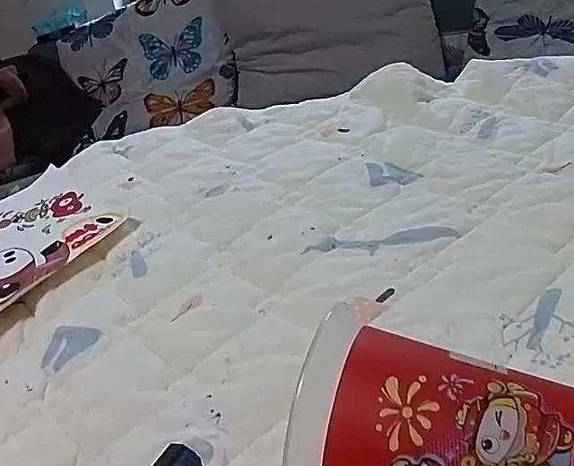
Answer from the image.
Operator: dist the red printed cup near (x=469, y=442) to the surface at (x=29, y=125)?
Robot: about 1779 mm
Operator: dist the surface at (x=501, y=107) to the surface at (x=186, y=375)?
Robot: about 390 mm
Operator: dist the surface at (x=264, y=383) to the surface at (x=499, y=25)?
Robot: about 1449 mm
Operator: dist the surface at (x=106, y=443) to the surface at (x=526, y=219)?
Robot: about 304 mm
